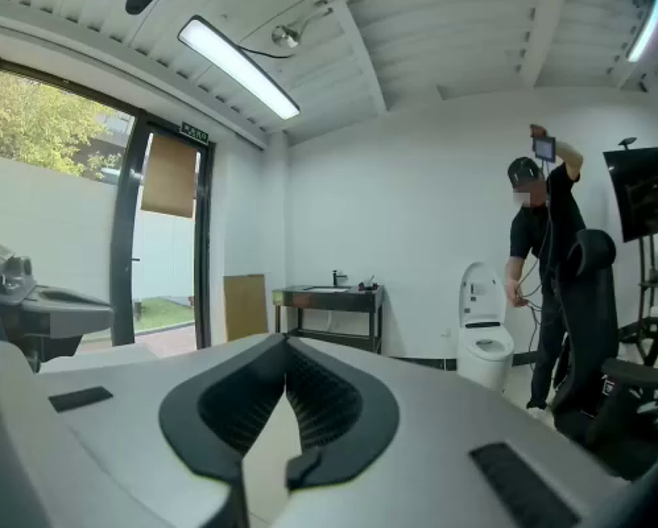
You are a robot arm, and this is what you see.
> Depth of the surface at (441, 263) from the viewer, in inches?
The estimated depth of the surface at (441, 263) from the camera is 71.7 in.
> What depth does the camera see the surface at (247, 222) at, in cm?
The camera is separated from the surface at (247, 222) by 214.3 cm.
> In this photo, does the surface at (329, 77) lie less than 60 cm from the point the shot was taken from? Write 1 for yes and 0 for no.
0
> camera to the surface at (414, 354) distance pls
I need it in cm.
The surface at (414, 354) sits 192.1 cm from the camera.
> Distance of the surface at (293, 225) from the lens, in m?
The surface at (293, 225) sits 2.430 m from the camera.
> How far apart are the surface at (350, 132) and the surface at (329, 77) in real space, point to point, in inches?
The segment joining the surface at (350, 132) and the surface at (329, 77) has a length of 27.4 in.
